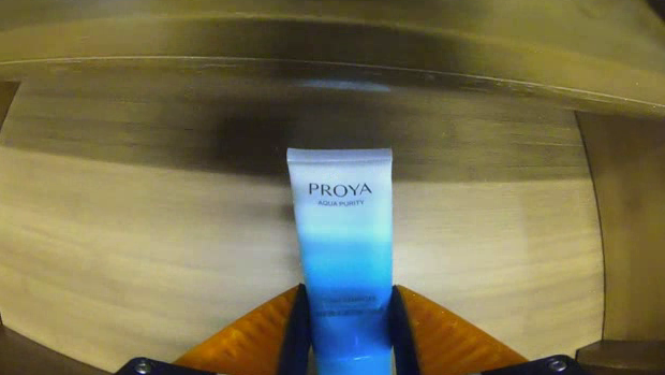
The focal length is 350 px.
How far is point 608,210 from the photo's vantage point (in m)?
0.20

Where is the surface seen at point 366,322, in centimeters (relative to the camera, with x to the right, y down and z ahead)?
(1.2, 6.0, 12.5)

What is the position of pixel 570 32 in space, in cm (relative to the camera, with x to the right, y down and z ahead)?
(10.3, -7.3, 11.1)

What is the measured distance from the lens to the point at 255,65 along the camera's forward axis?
0.09 metres

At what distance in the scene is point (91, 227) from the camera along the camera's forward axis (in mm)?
178

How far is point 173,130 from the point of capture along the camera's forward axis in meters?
0.20

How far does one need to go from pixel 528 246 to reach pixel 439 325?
0.419 ft

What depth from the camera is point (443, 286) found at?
188 mm

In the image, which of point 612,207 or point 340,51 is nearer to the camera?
point 340,51

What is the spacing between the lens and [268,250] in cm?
18.8

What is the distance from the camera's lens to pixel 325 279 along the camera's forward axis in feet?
0.42

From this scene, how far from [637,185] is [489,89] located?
0.17 m

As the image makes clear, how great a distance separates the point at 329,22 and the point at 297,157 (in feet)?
0.17

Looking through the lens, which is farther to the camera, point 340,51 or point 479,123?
point 479,123

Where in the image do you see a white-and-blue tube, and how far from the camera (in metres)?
(344,259), 0.126 metres

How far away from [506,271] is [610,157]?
123mm

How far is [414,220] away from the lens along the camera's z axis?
0.20 meters

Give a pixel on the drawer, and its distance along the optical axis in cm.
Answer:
(103,248), 17.5 cm
